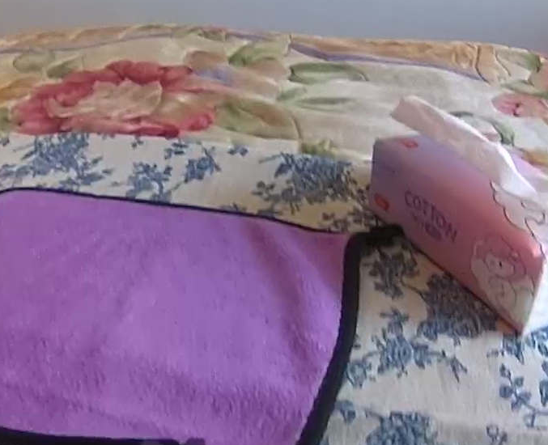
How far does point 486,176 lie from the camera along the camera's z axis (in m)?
0.332

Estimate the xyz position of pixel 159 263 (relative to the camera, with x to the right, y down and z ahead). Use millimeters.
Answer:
(-66, 23, 343)

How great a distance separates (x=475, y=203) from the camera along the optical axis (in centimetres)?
32.2

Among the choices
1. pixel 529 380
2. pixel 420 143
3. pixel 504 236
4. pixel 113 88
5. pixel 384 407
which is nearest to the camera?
pixel 384 407

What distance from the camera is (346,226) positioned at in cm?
40.1

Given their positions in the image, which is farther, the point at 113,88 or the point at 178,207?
the point at 113,88

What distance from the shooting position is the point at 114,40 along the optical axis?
33.44 inches

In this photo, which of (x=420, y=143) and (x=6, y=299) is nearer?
(x=6, y=299)

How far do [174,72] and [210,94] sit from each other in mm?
96

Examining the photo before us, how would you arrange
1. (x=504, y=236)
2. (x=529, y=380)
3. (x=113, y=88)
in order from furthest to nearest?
(x=113, y=88) → (x=504, y=236) → (x=529, y=380)

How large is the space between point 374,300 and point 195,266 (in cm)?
10.3

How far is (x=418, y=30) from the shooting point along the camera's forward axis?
150.3 centimetres

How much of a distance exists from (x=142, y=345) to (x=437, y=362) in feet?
0.481

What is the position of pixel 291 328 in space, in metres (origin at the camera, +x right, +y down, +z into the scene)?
(0.009, 0.052, 0.295)

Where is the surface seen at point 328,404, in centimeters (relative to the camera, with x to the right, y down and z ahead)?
(2.4, 7.7, 24.7)

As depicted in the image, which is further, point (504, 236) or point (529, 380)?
point (504, 236)

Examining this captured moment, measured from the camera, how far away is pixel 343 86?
0.718 m

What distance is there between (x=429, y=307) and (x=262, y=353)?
4.21 inches

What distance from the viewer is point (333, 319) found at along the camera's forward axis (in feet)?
0.989

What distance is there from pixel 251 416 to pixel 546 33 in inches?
59.55

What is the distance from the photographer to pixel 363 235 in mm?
369

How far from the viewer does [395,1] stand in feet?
4.851

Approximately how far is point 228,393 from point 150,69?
59.4cm
